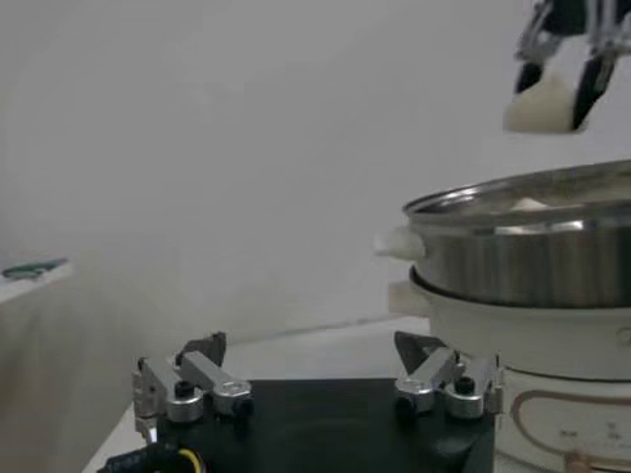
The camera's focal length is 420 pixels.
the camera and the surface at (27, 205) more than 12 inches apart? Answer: Yes
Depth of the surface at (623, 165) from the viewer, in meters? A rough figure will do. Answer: The camera is 0.49 meters from the surface at (623, 165).
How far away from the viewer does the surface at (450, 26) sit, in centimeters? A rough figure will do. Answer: Roughly 68 centimeters.
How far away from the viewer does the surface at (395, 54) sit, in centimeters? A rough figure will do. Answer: About 69 centimeters from the camera.
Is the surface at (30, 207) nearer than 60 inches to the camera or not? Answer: Yes
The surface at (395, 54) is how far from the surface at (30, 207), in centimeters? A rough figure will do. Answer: Straight line: 69 centimeters.
